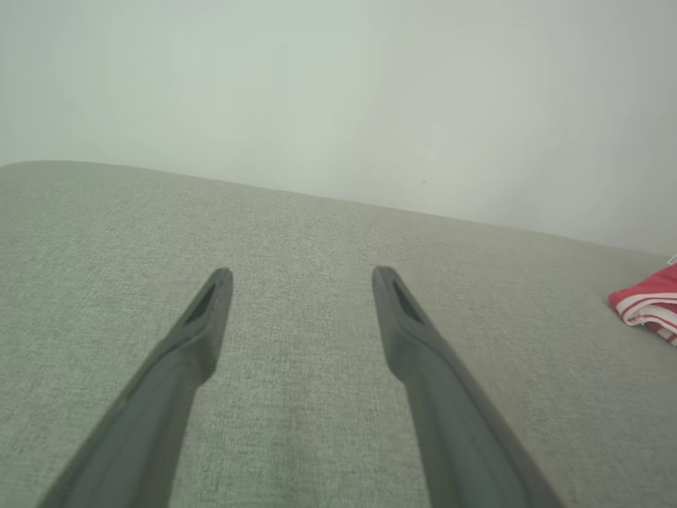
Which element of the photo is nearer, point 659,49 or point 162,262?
point 162,262

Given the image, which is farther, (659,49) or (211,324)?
(659,49)

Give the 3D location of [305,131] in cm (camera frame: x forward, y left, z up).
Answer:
(54.8, 5.2, 19.4)

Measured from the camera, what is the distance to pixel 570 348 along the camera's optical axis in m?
0.263

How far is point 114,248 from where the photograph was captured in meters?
0.239

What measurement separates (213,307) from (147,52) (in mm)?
538

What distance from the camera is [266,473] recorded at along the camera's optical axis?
0.144 meters

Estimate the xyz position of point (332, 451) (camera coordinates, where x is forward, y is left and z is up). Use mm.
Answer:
(159, 3, -94)

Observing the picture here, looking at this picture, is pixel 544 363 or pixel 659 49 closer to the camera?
pixel 544 363

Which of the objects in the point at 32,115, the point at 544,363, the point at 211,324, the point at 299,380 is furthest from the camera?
the point at 32,115

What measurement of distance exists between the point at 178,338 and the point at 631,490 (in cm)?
24.3

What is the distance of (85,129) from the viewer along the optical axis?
0.497 metres

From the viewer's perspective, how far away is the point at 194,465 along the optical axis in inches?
5.46

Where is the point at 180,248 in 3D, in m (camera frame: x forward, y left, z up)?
(0.255, 0.122, 0.005)

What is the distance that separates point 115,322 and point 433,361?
0.616ft

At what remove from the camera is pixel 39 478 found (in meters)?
0.118

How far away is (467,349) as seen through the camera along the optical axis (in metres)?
0.234

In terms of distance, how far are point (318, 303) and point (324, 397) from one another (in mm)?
71

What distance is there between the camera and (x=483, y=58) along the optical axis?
1.732 ft

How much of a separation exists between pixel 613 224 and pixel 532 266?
18.84 inches

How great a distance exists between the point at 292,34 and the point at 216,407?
0.498 metres

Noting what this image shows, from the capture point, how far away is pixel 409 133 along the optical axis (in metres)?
0.571

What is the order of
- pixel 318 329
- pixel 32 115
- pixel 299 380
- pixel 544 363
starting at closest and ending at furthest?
1. pixel 299 380
2. pixel 318 329
3. pixel 544 363
4. pixel 32 115
